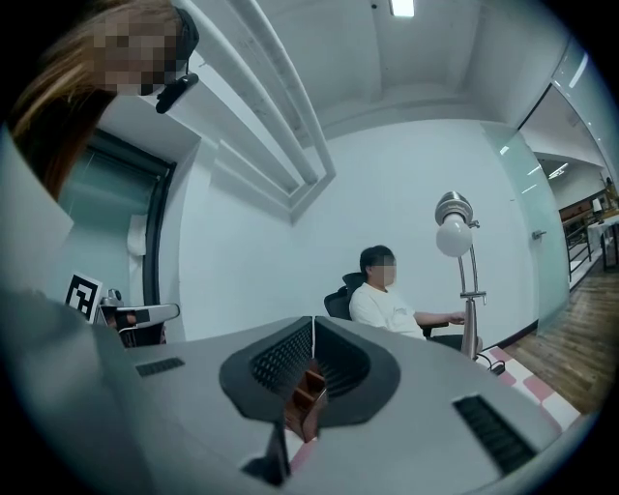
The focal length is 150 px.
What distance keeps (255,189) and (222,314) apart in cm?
85.3

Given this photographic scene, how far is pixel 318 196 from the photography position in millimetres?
1406

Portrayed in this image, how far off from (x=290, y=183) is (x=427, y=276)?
1526 millimetres

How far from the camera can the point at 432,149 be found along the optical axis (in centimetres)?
107.7

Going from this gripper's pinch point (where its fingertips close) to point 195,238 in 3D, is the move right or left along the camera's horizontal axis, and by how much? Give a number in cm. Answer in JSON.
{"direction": "left", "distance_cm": 45.1}

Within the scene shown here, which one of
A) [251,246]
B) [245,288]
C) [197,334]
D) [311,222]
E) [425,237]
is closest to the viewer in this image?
[197,334]

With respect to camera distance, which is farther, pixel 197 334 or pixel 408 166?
pixel 408 166

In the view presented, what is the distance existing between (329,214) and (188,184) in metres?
1.099

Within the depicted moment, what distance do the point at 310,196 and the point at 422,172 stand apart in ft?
3.639

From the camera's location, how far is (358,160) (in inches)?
52.29

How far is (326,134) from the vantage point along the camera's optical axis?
62.56 inches

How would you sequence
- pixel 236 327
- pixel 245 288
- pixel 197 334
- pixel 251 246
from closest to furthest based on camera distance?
1. pixel 197 334
2. pixel 236 327
3. pixel 245 288
4. pixel 251 246

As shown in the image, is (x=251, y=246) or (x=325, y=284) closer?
(x=251, y=246)

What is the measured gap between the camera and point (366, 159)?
4.273 feet

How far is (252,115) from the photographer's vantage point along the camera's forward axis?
796 mm

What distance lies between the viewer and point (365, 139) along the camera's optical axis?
1341 mm

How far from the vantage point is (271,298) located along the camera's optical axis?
0.934 metres

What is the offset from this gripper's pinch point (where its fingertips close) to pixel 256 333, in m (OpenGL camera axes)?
(-0.027, 0.001, 0.030)

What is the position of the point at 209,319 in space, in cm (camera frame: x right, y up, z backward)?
(-41.0, -29.4, -47.3)

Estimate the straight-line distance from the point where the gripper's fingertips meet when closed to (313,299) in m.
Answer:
1.239

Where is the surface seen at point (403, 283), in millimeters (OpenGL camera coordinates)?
(721, -305, -1036)

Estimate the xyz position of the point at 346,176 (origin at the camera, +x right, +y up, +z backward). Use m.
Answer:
(0.331, 0.679, -1.341)

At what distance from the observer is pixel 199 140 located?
522 mm

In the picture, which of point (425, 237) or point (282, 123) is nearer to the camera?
point (282, 123)

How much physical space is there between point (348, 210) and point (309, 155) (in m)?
0.854

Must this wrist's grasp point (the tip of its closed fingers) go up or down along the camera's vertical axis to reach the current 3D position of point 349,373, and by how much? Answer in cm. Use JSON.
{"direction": "down", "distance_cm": 1.9}

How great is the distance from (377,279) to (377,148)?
1.316 metres
